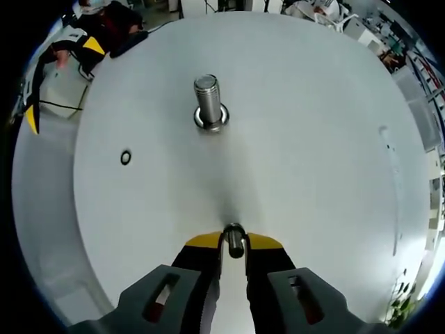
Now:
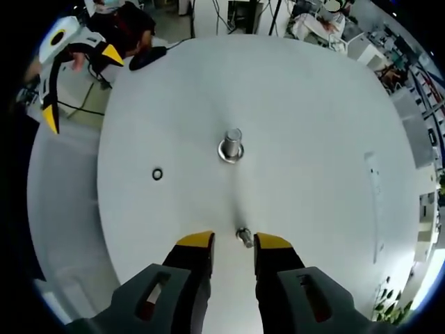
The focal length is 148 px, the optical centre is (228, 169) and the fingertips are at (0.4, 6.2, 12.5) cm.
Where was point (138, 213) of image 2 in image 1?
[109, 205]
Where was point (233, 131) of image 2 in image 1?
[205, 79]
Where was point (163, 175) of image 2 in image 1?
[131, 158]
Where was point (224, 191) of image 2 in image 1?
[207, 168]
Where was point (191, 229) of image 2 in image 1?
[170, 221]
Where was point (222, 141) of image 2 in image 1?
[201, 106]
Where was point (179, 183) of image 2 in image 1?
[151, 164]
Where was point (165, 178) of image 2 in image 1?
[136, 161]
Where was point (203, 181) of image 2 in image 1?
[179, 160]
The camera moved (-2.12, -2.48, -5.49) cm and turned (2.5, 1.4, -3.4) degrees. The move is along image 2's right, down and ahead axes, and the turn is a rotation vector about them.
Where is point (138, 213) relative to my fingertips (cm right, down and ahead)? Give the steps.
Match in image 1: (109, 205)
Lens distortion: too large to triangulate
Depth ~ 19.4 cm
Right of the camera ~ -14.2 cm
Down from the camera ~ 6.9 cm
From the fingertips = (right, down, depth) - fingertips = (-14.2, 6.9, 19.4) - (0.4, 6.2, 12.5) = (-14.6, 0.7, 6.9) cm
Would closing now pinch that exact spot? no
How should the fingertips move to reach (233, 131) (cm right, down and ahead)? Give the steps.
Match in image 1: (205, 79)
Lens distortion: too large to triangulate
Depth ~ 15.6 cm
Right of the camera = (x - centre x) * depth / focal length = (233 - 228) * 15.6 / 148 = 0.5 cm
Down from the camera = (y - centre y) * depth / focal length = (131 - 169) * 15.6 / 148 = -4.0 cm
From the fingertips = (right, down, depth) - fingertips = (0.5, -4.0, 15.6) - (0.4, 6.2, 12.5) = (0.1, -10.2, 3.1) cm
Would closing now pinch that exact spot? no
